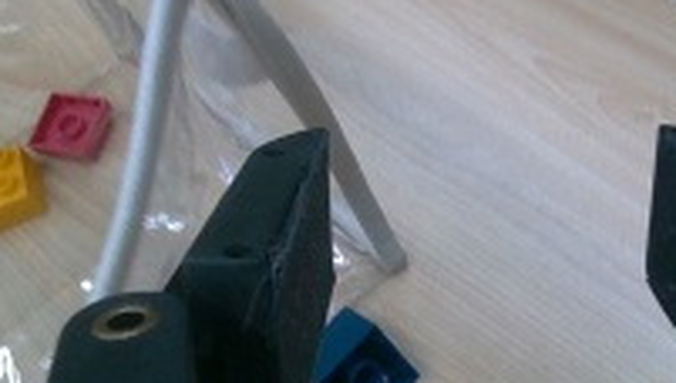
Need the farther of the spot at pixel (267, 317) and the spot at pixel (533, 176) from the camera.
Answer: spot at pixel (533, 176)
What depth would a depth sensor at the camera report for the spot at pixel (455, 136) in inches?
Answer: 13.7
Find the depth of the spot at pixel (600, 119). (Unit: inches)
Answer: 13.2
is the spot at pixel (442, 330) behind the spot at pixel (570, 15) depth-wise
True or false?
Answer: false
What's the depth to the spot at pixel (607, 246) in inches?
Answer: 12.1
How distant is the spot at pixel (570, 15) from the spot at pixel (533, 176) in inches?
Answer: 3.9
